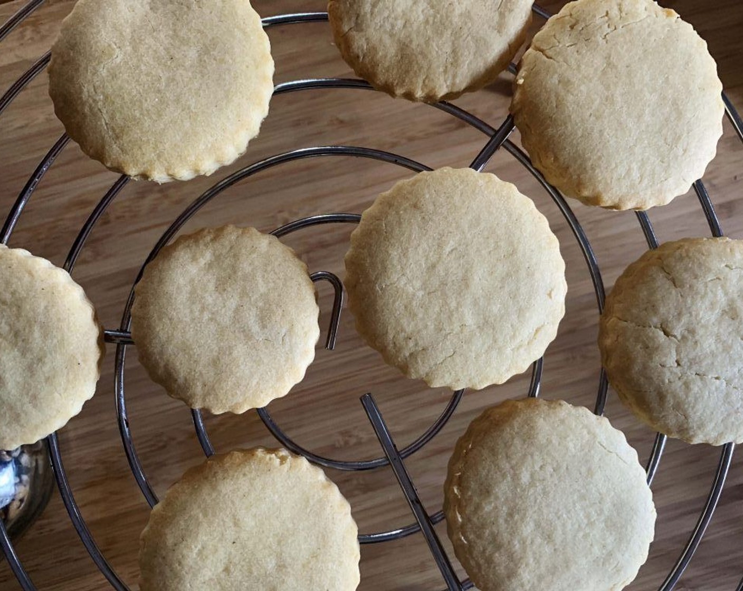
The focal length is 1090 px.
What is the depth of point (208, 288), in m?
0.314
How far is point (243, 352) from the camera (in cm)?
31.3
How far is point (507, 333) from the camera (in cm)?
31.4
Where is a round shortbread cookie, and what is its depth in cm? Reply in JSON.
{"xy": [456, 278], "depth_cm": 31.3}
